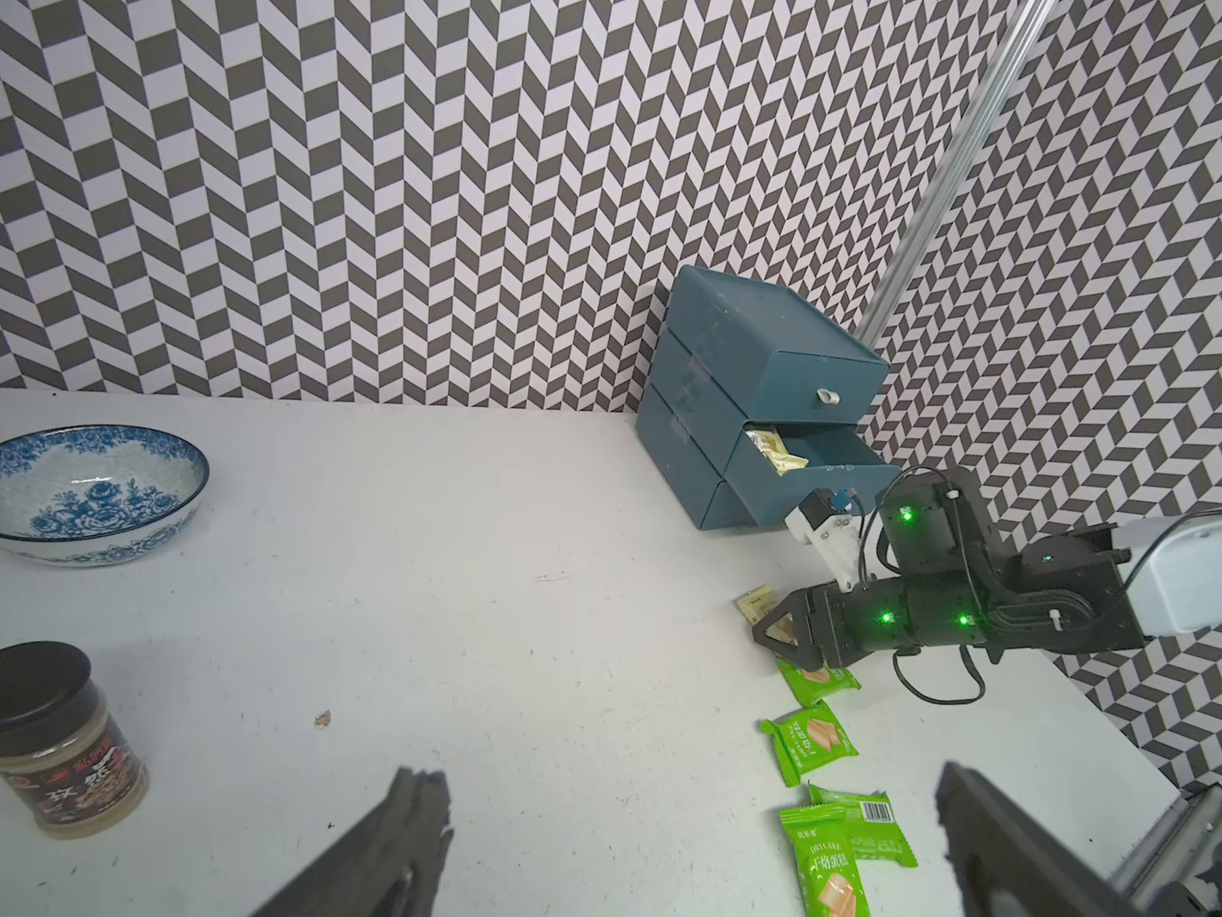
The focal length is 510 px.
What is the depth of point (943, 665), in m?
0.59
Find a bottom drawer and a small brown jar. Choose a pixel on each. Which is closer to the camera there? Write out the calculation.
Bottom drawer: pixel (712, 504), depth: about 60.9 cm
Small brown jar: pixel (81, 781), depth: about 24.9 cm
Compare the depths: 24.9 < 60.9
Closer to the camera: small brown jar
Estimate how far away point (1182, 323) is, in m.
0.61
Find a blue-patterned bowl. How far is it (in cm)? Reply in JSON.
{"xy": [75, 494], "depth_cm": 39.7}
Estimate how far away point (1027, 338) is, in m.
0.75
